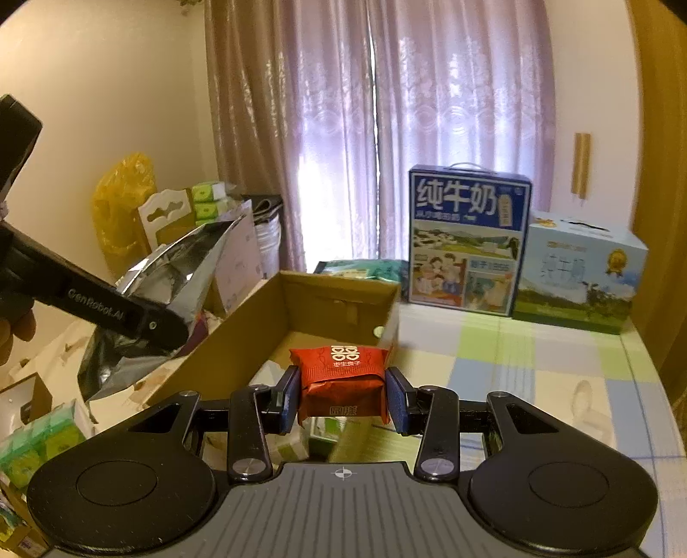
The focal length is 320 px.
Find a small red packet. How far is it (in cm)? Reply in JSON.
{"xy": [342, 378], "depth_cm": 12.9}
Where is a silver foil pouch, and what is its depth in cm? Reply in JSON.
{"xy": [177, 274], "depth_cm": 19.6}
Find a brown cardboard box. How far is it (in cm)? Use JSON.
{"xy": [296, 310], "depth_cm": 58.2}
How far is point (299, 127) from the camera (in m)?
1.48
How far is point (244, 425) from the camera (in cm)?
7.4
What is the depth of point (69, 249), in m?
1.10
